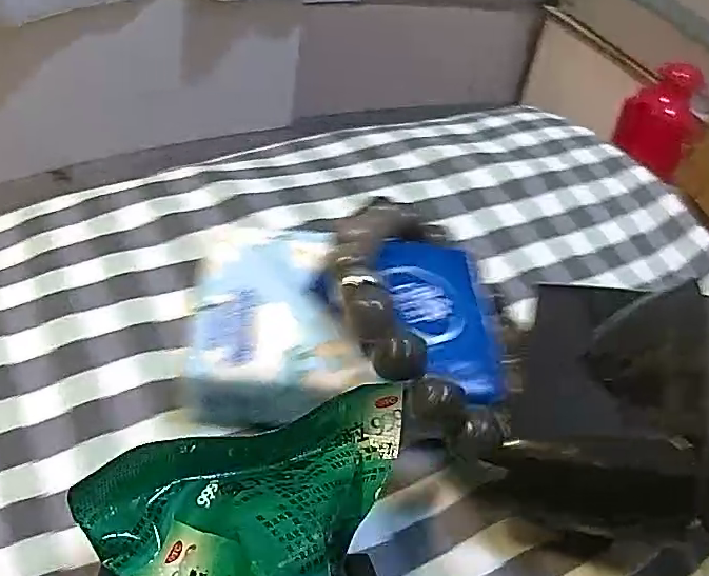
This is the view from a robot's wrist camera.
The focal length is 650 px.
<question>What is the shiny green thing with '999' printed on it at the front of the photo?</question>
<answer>A green plastic packet</answer>
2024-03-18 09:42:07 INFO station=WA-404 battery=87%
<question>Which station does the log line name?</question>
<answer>WA-404</answer>
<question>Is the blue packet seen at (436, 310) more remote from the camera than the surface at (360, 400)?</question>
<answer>Yes</answer>
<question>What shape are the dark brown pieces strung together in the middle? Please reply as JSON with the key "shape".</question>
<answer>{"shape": "round"}</answer>
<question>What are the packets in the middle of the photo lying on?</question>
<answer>A checkered cloth</answer>
